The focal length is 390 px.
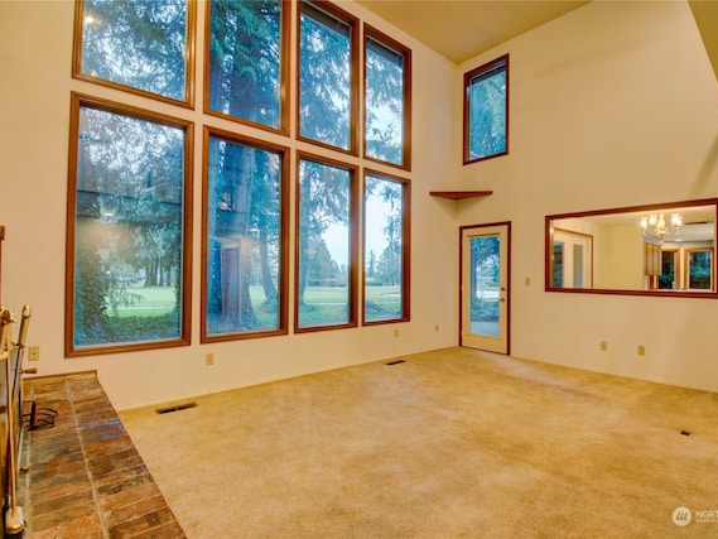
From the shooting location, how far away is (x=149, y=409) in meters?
3.37

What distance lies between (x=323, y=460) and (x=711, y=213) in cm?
498

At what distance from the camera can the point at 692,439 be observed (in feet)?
9.20

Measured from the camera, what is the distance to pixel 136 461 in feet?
5.88

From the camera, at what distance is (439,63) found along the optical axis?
20.5 ft

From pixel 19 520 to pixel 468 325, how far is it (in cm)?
575

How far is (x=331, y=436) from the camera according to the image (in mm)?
2867

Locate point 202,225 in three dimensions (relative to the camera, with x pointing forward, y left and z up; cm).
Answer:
(379, 151, 43)

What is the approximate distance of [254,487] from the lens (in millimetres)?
2175

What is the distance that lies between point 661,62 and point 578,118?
0.94 meters

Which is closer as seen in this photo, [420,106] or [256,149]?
[256,149]

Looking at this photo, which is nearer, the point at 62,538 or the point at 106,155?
the point at 62,538

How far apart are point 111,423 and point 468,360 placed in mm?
4267

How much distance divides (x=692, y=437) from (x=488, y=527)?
82.3 inches

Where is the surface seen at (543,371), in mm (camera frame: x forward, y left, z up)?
(4728, -2234, -1238)

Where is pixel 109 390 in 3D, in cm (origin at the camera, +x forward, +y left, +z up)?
(330, 209, -102)

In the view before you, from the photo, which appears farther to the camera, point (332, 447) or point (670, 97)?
point (670, 97)

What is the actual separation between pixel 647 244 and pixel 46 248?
696cm

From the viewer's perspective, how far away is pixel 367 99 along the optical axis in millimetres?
5436

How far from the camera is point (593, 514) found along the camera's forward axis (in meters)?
1.93

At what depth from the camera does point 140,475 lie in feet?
5.47

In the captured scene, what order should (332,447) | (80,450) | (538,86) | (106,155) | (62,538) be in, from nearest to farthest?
(62,538) < (80,450) < (332,447) < (106,155) < (538,86)

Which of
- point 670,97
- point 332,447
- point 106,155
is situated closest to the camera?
point 332,447
